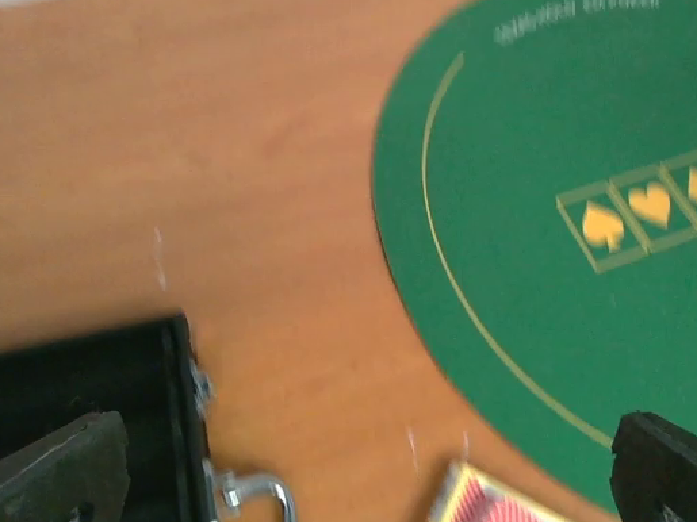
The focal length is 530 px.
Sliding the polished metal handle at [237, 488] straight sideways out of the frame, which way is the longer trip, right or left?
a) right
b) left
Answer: a) right
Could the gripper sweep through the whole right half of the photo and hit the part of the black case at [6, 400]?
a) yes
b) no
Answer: b) no
